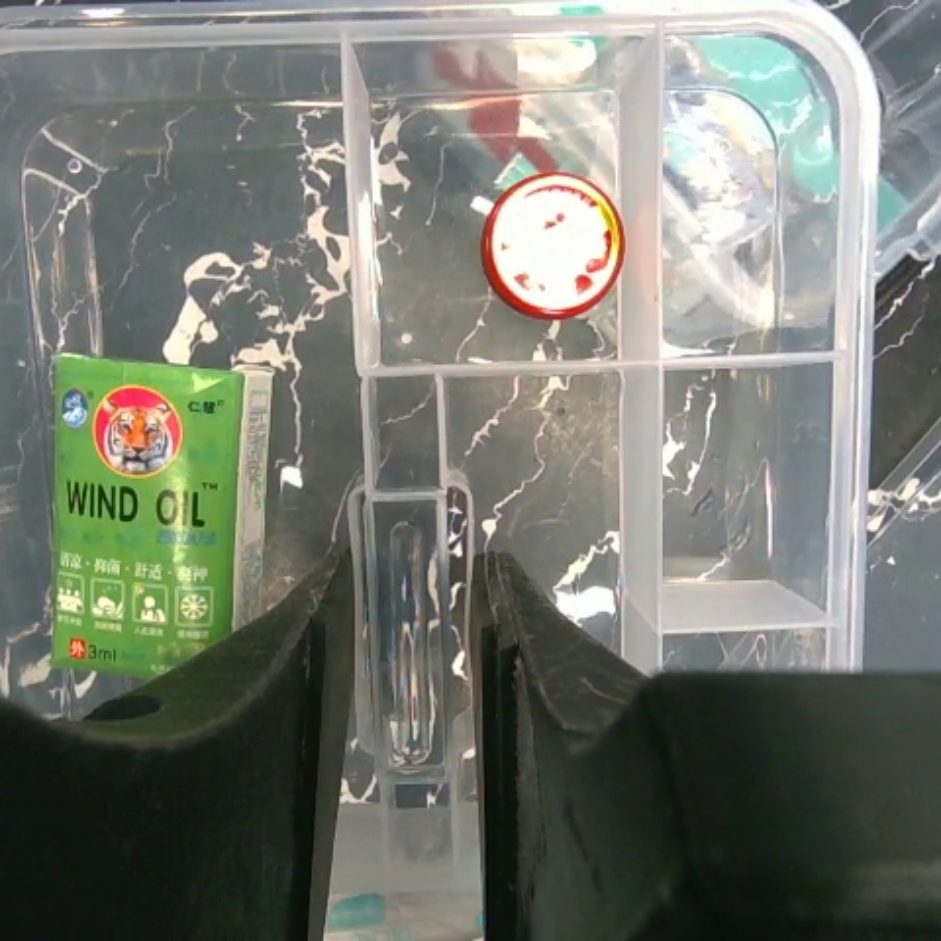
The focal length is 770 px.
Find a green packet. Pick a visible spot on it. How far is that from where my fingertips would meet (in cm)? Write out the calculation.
Where the fingertips would meet: at (418, 564), depth ≈ 14.9 cm
Green packet: at (159, 445), depth ≈ 12.7 cm
Forward = object depth - fingertip depth = 12.7 - 14.9 = -2.2 cm
Right of the fingertips ≈ -4.1 cm
Down from the fingertips ≈ -2.2 cm
Distance = √(forward² + right² + down²) = √((-2.2)² + (-4.1)² + (-2.2)²) = 5.1 cm
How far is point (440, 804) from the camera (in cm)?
15.4
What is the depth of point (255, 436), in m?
0.135
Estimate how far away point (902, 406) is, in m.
0.325
